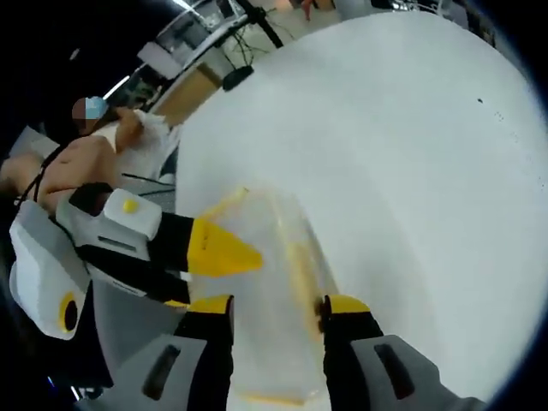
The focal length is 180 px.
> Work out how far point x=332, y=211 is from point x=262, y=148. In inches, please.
5.8 in.
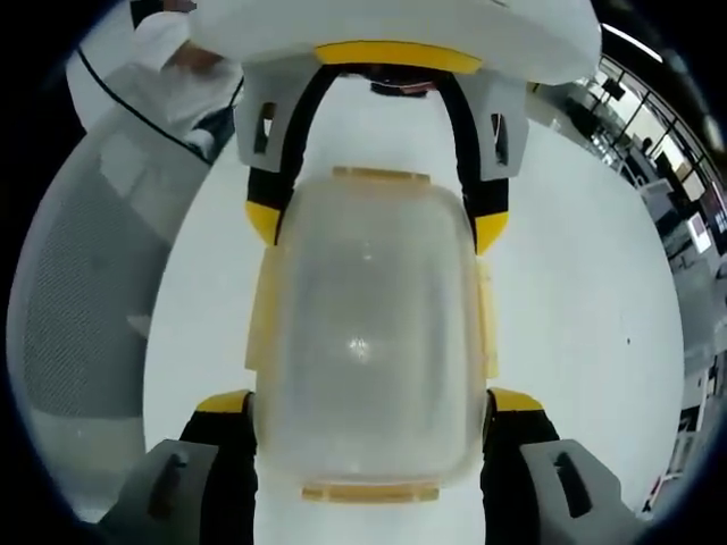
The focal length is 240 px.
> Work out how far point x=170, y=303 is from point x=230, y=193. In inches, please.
5.2 in.
